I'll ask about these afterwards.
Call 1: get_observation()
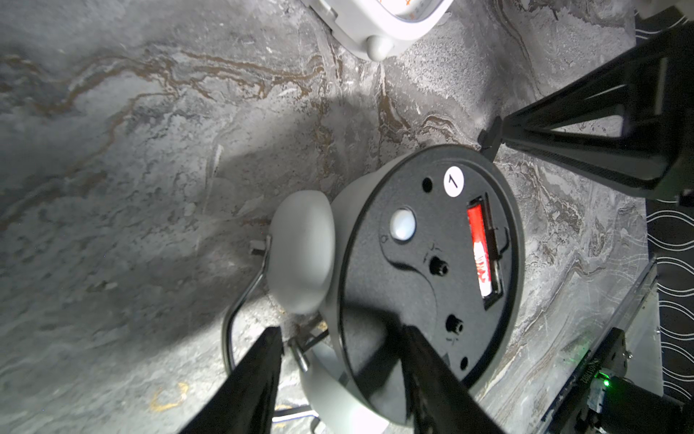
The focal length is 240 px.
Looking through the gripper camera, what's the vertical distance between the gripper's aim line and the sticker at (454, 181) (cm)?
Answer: Up 4.9 cm
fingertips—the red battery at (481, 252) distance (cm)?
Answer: 7.7 cm
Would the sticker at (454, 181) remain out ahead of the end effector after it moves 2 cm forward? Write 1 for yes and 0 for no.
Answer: 1
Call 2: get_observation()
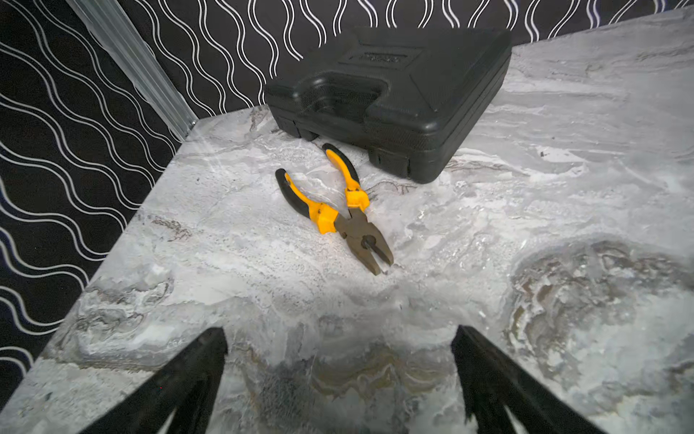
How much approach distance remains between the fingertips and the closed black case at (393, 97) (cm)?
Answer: 17.2 cm
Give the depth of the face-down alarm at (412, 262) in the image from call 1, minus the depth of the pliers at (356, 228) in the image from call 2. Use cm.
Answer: -9.9 cm
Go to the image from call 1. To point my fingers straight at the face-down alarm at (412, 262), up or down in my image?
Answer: Up
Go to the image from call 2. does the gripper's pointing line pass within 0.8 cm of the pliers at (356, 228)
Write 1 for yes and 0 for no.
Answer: 0
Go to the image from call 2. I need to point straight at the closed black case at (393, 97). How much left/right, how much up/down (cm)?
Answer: Right 4.6 cm / up 7.1 cm
